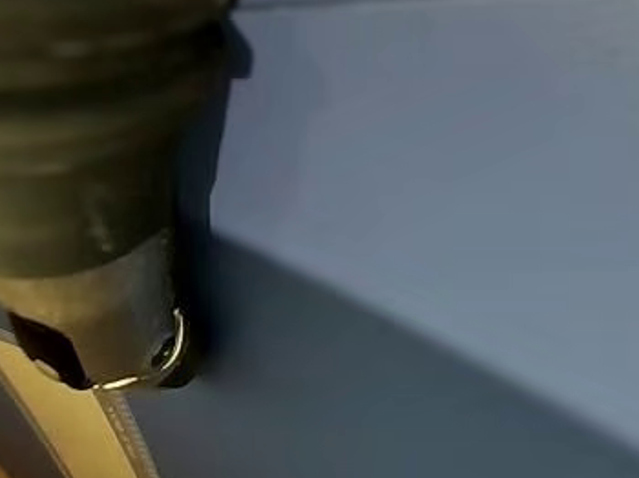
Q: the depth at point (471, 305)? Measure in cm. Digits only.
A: 6.3
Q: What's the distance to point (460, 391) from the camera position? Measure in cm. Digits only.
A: 7.3
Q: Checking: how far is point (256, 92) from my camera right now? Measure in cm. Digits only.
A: 7.6
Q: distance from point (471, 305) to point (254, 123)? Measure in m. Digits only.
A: 0.037
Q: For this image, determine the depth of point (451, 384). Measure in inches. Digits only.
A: 2.8
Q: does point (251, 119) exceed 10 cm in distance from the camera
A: nope
